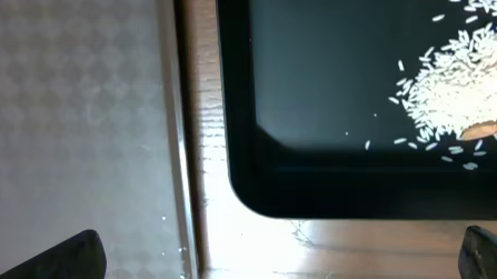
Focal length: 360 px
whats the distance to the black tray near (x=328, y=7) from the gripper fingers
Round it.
It measures 14 cm.

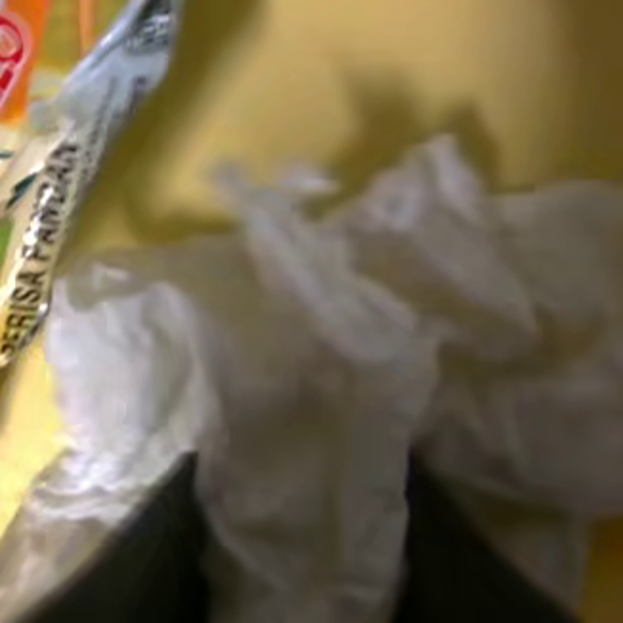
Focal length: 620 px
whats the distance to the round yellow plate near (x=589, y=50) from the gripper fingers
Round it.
It measures 8 cm.

